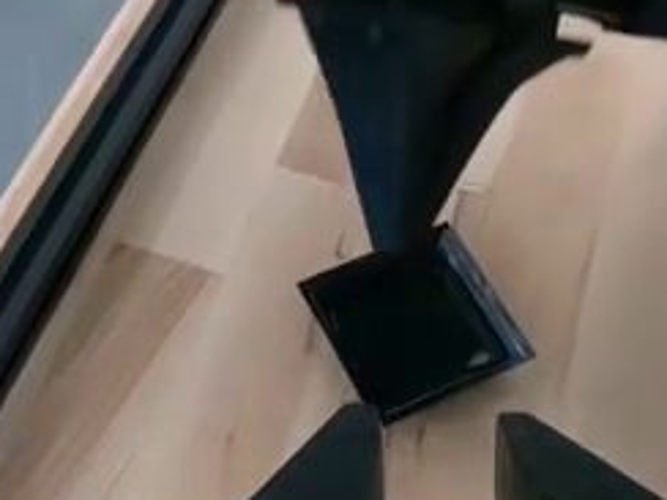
Prompt: The spot at pixel column 4, row 105: more than 2.6 meters from the lens or not?
Response: no

Prompt: Would you say the small square black plate at column 416, row 331 or the spot at pixel column 534, row 107 is farther from the camera?
Response: the spot at pixel column 534, row 107

Prompt: Who's farther from the camera here, the spot at pixel column 345, row 176 or the spot at pixel column 449, row 495?
Response: the spot at pixel column 345, row 176

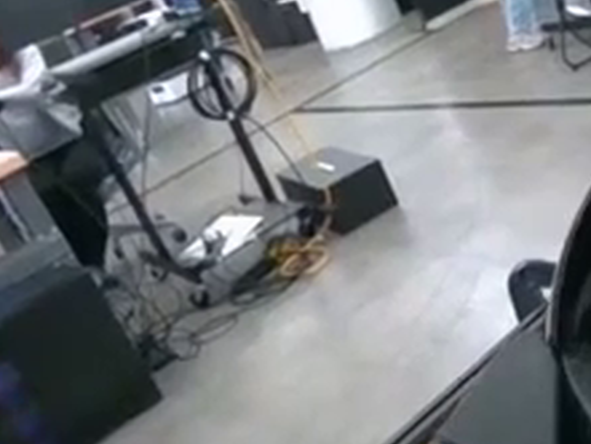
Prompt: The spot at pixel column 544, row 183: more than 2 meters from the lens or not?
Response: yes

Prompt: Would you say the spot at pixel column 394, row 17 or the spot at pixel column 22, row 311 is farther from the camera?
Response: the spot at pixel column 394, row 17

Prompt: Who's farther from the camera here, the spot at pixel column 319, row 426 or the spot at pixel column 271, row 370?
Response: the spot at pixel column 271, row 370

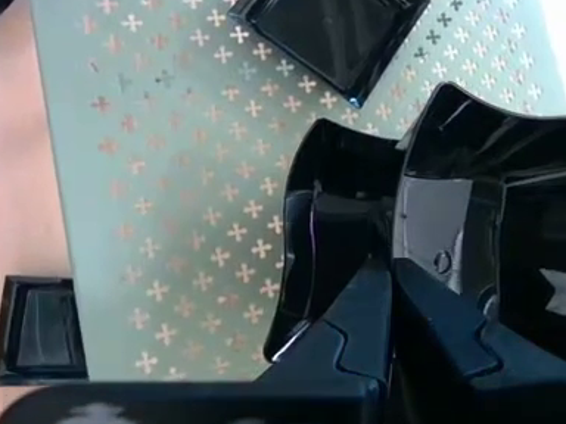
Prompt: The square plate at column 326, row 6: more than 0.14 meters from the lens or not?
Response: yes

Prompt: Would you say the light green perforated mat at column 151, row 161 or the spot at pixel column 501, row 21 is farther from the camera?
Response: the spot at pixel column 501, row 21

Prompt: Who's farther from the camera here, the spot at pixel column 9, row 265 or the glossy black mini shaped plate at column 519, row 220?
Response: the spot at pixel column 9, row 265

